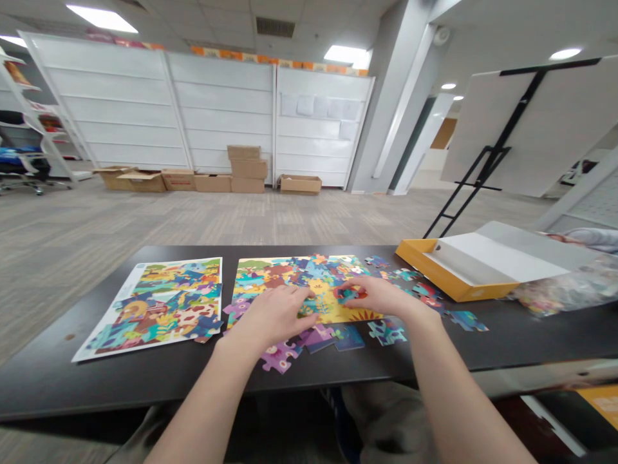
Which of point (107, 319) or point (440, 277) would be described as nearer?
point (107, 319)

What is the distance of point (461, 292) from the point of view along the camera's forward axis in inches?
16.13

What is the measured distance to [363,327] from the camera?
1.126ft

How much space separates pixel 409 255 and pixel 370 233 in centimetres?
145.7

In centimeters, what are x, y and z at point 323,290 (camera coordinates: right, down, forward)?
(2.9, 16.1, 41.4)

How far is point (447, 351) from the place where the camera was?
24.7cm

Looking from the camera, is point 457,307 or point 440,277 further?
point 440,277

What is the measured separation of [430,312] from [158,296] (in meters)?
0.46

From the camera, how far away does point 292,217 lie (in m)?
2.08

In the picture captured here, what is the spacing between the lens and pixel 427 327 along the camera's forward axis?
263mm

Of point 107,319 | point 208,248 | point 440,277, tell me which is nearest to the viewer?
point 107,319

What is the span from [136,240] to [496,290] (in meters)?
2.00

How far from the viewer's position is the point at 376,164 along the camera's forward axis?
288.0cm

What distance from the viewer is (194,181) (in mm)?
2614

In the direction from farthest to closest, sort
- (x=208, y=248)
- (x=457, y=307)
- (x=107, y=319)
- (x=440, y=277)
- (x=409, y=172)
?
(x=409, y=172)
(x=208, y=248)
(x=440, y=277)
(x=457, y=307)
(x=107, y=319)

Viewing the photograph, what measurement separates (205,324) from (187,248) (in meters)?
1.38

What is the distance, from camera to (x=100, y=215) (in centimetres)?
182.7

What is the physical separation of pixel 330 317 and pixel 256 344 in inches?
6.36

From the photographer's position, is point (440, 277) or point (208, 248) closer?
point (440, 277)

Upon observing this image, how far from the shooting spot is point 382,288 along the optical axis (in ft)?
1.07

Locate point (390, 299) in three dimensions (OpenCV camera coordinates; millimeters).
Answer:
(122, 133, 301)

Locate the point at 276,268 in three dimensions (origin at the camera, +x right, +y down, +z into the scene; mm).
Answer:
(-78, 116, 467)

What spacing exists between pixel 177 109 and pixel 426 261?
117.27 inches
